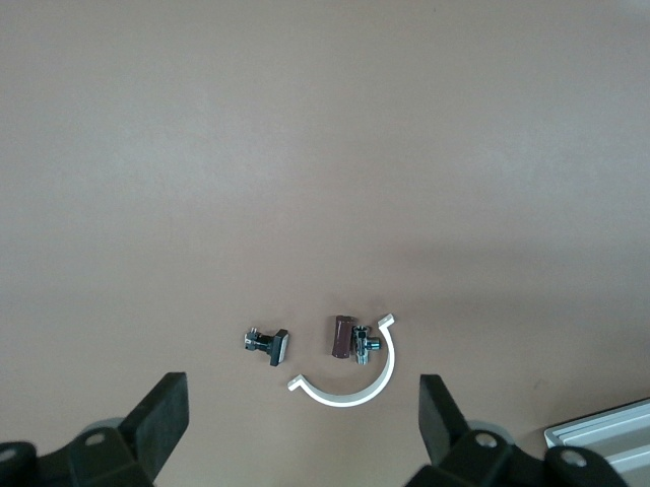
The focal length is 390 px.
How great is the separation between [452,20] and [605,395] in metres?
0.640

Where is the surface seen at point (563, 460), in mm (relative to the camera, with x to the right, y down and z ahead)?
(58, 52, 96)

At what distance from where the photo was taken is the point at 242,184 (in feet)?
1.961

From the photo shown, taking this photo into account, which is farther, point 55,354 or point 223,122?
point 55,354

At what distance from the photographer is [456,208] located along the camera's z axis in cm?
60.2

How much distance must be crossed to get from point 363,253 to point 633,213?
422mm

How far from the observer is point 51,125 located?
0.586 metres

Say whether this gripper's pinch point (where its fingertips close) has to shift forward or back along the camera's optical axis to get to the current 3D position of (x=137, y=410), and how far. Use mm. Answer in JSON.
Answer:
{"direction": "back", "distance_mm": 44}

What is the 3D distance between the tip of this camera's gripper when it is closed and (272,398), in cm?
51.6

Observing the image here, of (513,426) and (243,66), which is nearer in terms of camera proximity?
(243,66)

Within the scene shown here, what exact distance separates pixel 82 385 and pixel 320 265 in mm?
437

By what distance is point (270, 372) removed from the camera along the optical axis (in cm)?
63.5

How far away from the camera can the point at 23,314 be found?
623 millimetres

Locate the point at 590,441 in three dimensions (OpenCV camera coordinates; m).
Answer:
(0.418, 0.310, 0.622)

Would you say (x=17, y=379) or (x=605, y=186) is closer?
(x=605, y=186)

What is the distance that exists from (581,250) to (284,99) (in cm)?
51.2

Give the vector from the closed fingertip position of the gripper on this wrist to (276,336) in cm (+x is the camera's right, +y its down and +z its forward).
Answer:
(-6.8, 7.3, 43.5)

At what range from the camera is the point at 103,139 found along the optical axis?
1.932 feet

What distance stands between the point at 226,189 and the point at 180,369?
30.2 centimetres

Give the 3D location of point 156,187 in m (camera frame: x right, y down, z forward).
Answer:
(-0.261, -0.093, 0.598)

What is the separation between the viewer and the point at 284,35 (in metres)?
0.570

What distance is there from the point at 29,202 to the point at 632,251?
93.8cm

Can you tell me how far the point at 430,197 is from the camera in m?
0.600

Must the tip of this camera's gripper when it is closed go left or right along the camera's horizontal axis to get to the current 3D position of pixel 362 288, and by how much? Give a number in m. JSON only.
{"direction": "right", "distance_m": 0.063}

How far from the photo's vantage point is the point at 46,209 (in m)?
0.602
